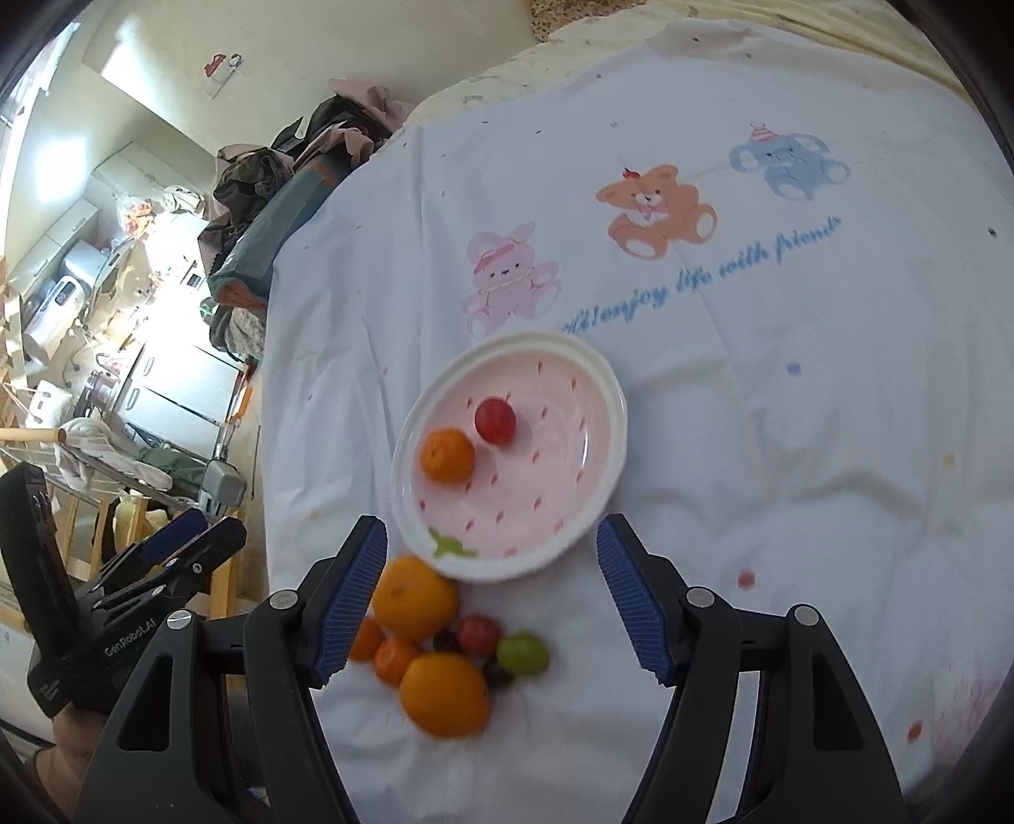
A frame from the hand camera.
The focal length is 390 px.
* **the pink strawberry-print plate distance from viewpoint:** 0.240 metres.
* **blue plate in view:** False.
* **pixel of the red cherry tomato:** x=495, y=420
